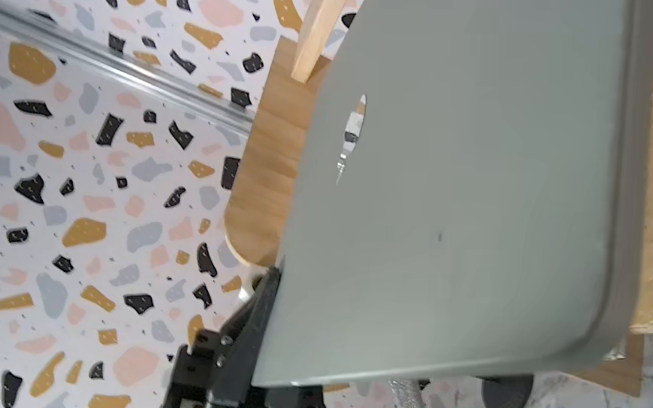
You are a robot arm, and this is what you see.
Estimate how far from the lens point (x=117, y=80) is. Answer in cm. 91
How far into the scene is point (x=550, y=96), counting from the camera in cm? 9
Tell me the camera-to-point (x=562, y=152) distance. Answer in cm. 8
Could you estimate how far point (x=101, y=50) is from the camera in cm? 90
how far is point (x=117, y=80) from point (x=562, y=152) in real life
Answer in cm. 92
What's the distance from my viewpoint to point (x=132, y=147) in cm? 90
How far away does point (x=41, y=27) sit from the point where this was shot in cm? 88
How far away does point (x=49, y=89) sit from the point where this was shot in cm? 89
